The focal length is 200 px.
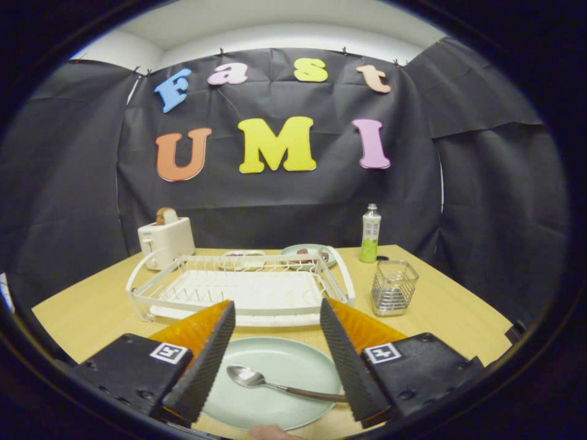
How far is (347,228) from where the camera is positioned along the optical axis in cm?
89.8

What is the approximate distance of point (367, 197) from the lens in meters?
0.88

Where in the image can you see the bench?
(91, 311)

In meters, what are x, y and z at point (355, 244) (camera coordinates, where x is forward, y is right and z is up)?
(0.910, 0.300, -0.134)

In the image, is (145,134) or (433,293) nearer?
(433,293)

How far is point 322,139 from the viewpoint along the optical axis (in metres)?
0.84

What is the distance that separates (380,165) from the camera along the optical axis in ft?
2.81

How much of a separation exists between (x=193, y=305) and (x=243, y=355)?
12.3cm

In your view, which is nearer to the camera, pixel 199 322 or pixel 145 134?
pixel 199 322

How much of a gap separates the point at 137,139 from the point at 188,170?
44.8cm

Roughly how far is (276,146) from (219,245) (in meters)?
0.59

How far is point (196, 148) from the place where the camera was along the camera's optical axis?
0.80 metres

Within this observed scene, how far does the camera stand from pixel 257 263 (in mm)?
573

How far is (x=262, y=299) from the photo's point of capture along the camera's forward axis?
15.79 inches

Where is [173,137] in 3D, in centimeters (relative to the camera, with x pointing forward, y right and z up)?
(77.3, -59.5, 49.0)

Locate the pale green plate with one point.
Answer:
[275,366]

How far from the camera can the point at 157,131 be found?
2.467ft

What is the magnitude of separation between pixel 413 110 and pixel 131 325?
1538 millimetres

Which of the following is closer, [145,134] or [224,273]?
[224,273]
